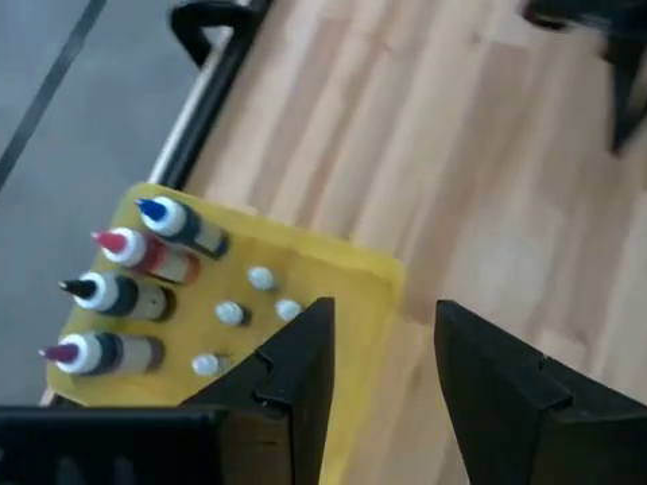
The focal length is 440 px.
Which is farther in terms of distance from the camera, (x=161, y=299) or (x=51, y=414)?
(x=161, y=299)

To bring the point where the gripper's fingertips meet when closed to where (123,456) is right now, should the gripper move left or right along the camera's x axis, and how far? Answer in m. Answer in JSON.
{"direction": "left", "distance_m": 0.034}

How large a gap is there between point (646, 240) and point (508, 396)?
14.72 inches

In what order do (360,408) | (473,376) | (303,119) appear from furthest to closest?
(303,119), (360,408), (473,376)

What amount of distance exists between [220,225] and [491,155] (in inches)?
10.30

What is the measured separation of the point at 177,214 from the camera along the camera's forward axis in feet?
1.123

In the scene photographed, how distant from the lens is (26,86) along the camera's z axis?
1.691 meters

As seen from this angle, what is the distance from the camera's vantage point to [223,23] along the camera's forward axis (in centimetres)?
47.0

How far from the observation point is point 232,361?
39.9cm

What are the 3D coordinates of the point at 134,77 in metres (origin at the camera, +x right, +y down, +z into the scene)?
(-0.667, -0.585, 1.586)

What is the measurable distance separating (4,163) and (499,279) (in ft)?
5.985

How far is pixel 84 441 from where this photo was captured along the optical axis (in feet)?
0.119

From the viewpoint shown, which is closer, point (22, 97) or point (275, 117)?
point (275, 117)

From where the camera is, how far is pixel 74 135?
158.3 cm

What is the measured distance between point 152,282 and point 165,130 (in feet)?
3.968

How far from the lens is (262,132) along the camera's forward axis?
1.494 ft

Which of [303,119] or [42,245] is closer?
[303,119]

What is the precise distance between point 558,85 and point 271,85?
286 mm

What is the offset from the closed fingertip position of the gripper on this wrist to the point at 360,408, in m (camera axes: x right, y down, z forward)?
(0.014, 0.120, 0.256)

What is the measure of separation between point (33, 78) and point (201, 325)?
1.749 m

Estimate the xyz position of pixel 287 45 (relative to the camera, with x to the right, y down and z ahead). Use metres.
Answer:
(-0.038, -0.214, 0.476)

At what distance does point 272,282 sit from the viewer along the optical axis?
0.384 metres

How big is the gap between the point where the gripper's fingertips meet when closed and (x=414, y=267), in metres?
0.284

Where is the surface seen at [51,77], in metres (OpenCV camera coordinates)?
(-1.004, -0.612, 1.677)

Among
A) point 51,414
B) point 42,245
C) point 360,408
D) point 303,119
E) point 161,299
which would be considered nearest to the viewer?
point 51,414

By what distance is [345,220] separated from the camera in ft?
1.349

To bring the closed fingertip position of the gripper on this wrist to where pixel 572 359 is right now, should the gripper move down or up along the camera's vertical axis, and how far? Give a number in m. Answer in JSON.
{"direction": "down", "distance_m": 0.074}
